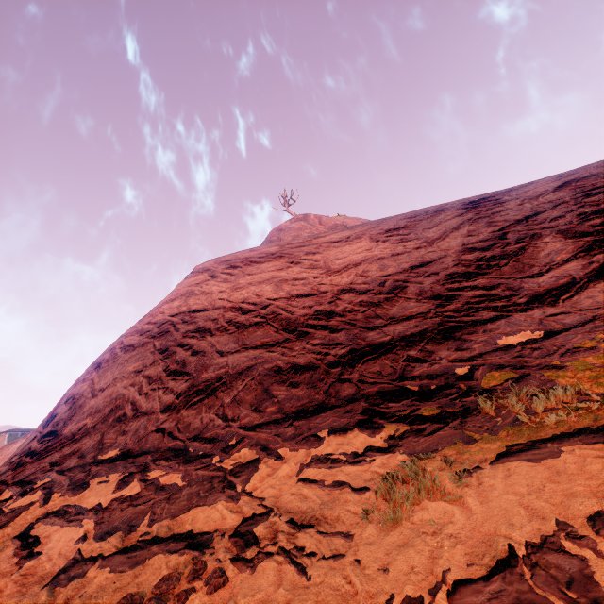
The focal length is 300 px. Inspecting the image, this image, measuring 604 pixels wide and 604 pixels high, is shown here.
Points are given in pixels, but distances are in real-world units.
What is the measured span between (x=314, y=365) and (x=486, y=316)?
2843 mm

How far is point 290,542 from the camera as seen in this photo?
1956 millimetres

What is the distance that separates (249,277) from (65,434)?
6.15m

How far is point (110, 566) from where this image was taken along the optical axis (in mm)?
2258

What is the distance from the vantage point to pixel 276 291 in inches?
344

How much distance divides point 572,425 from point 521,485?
0.81 metres

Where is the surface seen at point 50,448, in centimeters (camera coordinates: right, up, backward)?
(-467, -273, -561)

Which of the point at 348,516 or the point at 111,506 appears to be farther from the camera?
the point at 111,506

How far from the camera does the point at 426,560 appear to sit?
149 cm

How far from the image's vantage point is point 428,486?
2.00 metres

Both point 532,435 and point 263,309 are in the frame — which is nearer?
point 532,435

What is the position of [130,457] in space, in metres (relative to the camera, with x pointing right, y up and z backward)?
(-2.44, -2.21, -4.30)

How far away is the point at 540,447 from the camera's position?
204 cm

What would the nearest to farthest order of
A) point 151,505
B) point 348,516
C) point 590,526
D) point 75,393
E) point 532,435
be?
point 590,526, point 348,516, point 532,435, point 151,505, point 75,393

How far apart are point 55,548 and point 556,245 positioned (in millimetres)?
8570

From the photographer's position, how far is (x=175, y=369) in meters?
6.17

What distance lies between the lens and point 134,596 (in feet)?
5.87

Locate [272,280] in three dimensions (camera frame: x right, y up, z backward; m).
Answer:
(-0.94, 0.67, -9.50)

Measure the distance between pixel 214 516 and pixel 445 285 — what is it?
18.9 ft

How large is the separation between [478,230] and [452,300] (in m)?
3.51

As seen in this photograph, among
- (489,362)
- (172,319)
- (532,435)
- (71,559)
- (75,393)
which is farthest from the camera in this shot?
(172,319)

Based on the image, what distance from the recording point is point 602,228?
5.71m

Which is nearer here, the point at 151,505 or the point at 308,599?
the point at 308,599
